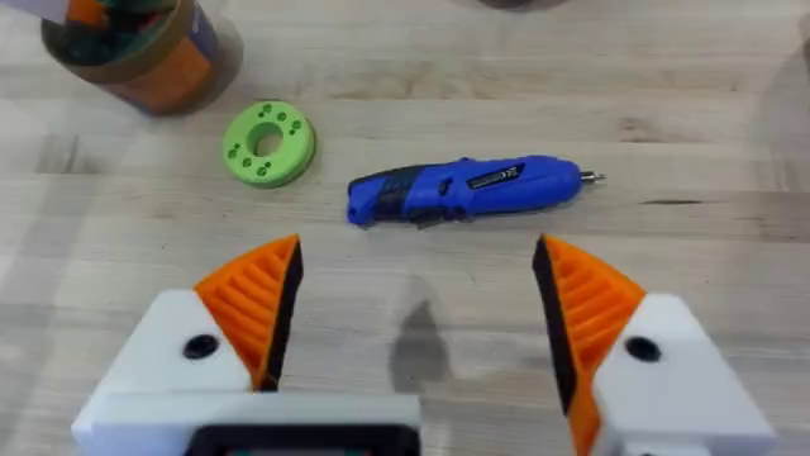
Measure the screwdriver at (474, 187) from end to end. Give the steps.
Actual size ≈ 22.5 cm
Edges: (346, 205), (592, 172)
Size in the image = sqrt((592 - 346)^2 + (205 - 172)^2) = 248 px
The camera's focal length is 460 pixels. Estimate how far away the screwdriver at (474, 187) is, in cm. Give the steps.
Distance from the camera = focal length * actual size / size in the image = 460 * 22.5 / 248 = 41.7 cm
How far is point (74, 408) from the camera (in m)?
0.418
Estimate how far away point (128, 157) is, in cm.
49.0
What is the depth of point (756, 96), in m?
0.433
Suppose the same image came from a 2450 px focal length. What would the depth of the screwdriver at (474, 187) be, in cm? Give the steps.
Distance from the camera = focal length * actual size / size in the image = 2450 * 22.5 / 248 = 222.3 cm
